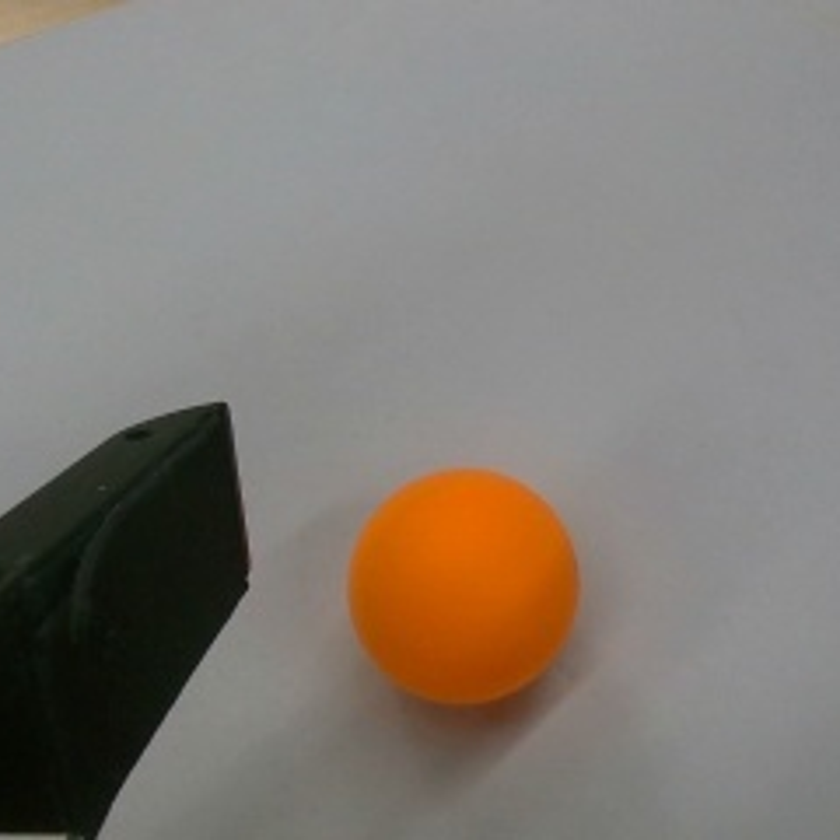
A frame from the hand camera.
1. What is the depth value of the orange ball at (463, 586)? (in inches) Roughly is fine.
Approximately 5in.
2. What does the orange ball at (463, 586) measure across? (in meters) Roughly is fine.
It measures about 0.04m.
